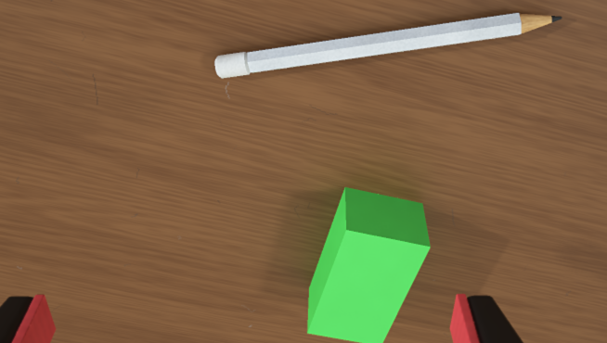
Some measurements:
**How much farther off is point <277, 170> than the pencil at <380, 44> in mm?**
42

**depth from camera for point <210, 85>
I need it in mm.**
219

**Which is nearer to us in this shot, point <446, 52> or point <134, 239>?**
point <446, 52>

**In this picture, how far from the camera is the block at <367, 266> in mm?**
235

